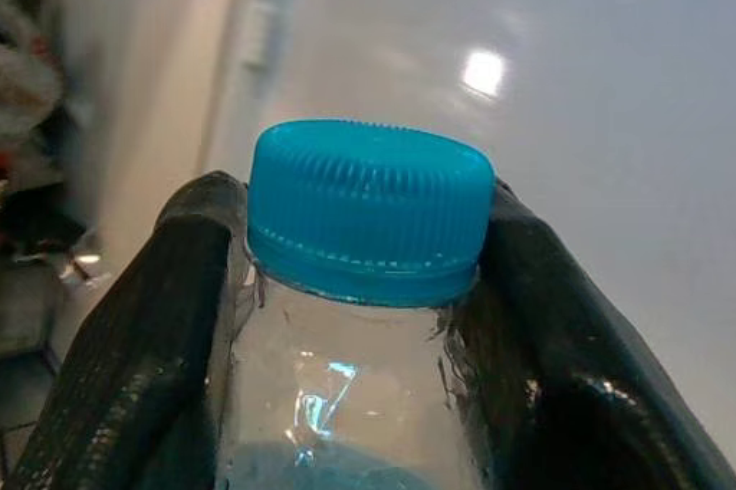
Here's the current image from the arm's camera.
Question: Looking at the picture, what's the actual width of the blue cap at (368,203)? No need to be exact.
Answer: The blue cap at (368,203): about 0.03 m.

